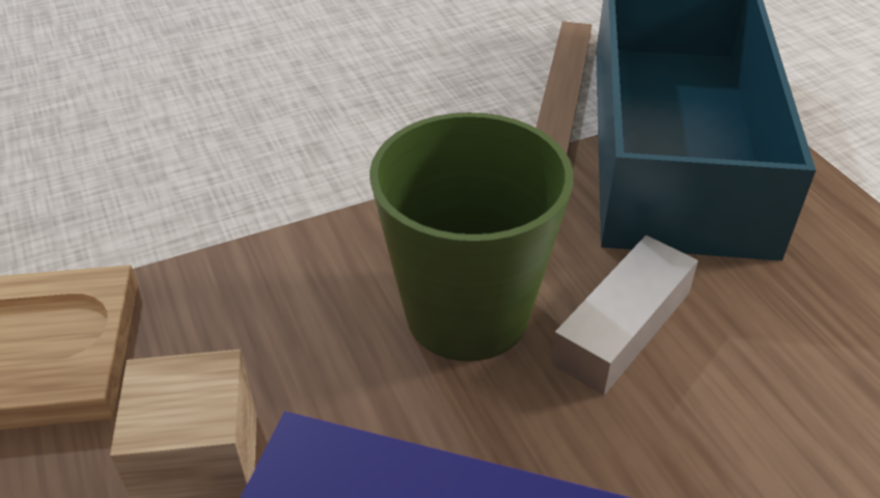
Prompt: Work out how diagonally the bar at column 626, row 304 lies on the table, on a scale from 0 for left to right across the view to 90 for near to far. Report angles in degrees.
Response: 51

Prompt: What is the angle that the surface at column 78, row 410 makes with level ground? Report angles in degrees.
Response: 90

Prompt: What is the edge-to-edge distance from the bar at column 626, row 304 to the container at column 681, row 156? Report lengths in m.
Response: 0.012

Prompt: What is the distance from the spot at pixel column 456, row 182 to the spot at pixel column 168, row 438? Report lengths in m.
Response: 0.151

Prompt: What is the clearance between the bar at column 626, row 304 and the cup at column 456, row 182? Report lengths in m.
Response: 0.014

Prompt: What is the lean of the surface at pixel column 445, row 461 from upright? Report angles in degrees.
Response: 90

